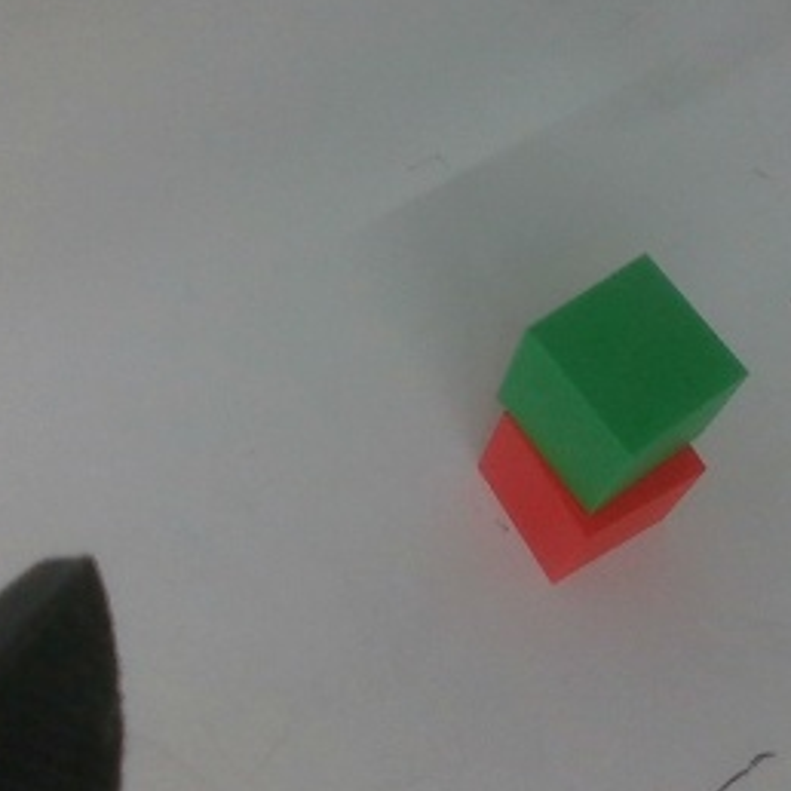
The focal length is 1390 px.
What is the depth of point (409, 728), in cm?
45.3
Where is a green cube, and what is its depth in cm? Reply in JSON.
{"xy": [626, 372], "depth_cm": 39.3}
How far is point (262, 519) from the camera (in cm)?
48.3
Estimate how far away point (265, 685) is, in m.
0.454
